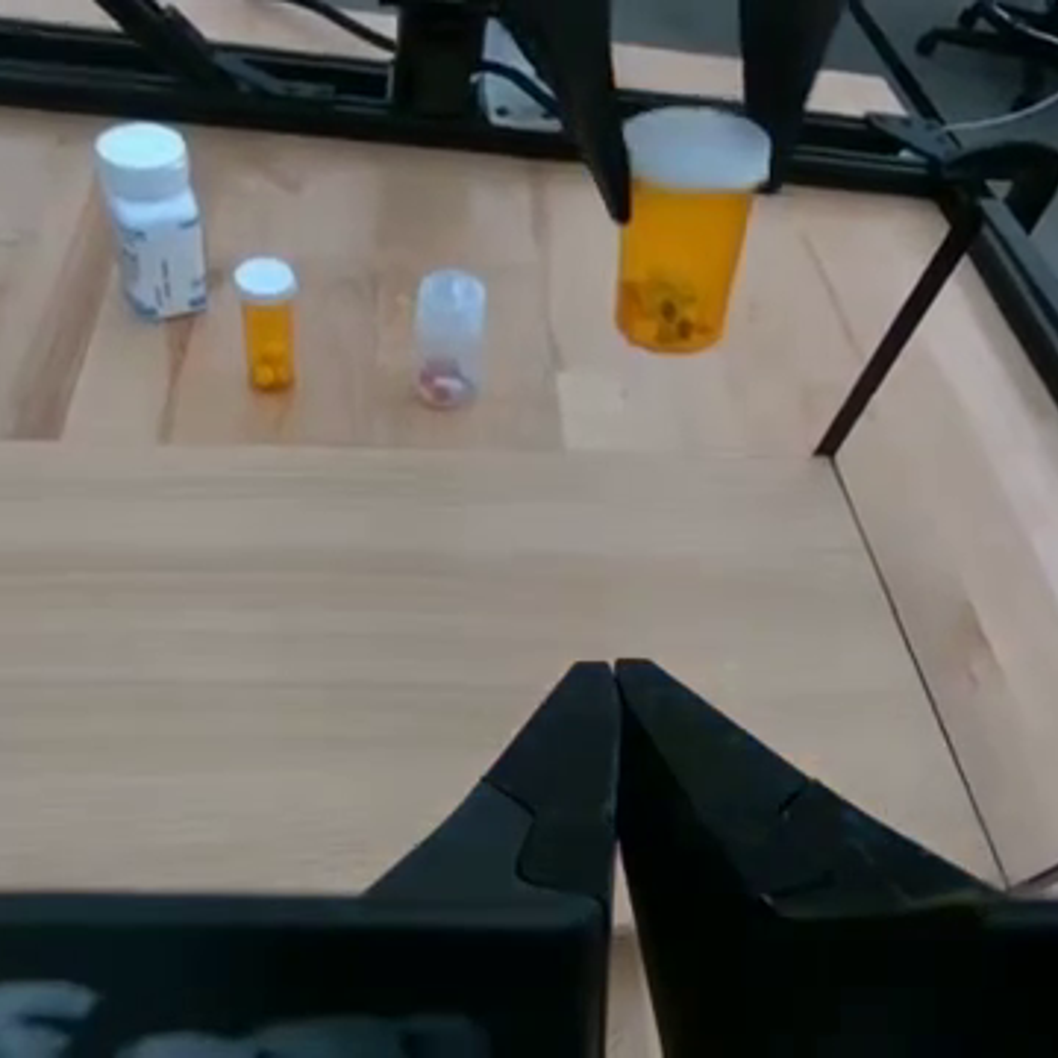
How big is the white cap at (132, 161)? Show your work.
Actual size ≈ 3.9 cm
Endpoints: (98, 161), (186, 161)
Size in pixels = 186 − 98 = 88 px
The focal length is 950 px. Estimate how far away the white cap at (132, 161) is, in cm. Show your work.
Depth = focal length × actual size ÷ size in pixels = 950 × 3.9 ÷ 88 = 42.1 cm
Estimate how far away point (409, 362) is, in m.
0.495
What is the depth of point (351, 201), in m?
0.577
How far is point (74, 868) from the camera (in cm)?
27.3
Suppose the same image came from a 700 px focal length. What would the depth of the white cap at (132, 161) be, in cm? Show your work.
Depth = focal length × actual size ÷ size in pixels = 700 × 3.9 ÷ 88 = 31.0 cm
